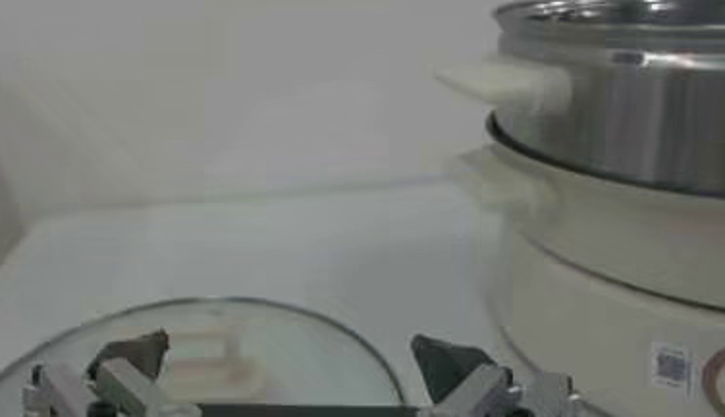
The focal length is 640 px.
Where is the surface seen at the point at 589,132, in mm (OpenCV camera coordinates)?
(113, -39, 340)

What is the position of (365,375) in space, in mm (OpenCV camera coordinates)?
(0, 112, 436)

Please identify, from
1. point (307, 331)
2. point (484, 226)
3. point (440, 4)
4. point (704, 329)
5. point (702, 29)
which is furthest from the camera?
point (440, 4)

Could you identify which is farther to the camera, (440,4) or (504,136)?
(440,4)

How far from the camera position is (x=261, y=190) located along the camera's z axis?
2.432 feet

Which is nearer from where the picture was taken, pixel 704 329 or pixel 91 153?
pixel 704 329

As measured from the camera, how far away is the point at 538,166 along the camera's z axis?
1.209 feet

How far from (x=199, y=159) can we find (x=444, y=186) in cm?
28.1

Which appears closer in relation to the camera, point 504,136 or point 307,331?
point 504,136

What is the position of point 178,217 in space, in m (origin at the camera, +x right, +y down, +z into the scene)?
(-0.205, 0.010, 0.685)

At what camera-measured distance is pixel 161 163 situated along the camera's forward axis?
0.715 m

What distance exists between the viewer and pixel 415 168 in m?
0.757

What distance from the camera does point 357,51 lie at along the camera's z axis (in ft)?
2.279

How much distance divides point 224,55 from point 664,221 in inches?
19.17

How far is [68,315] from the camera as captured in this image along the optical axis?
51.0cm

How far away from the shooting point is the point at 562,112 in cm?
34.9

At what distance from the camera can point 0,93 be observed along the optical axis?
25.95 inches

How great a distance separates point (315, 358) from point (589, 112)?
241 mm

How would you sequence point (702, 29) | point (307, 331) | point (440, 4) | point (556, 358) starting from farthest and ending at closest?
point (440, 4) → point (307, 331) → point (556, 358) → point (702, 29)

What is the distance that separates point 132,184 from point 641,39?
0.576 m

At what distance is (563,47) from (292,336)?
27.2 cm

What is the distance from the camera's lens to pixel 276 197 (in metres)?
0.723

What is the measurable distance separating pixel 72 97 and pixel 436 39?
409 mm
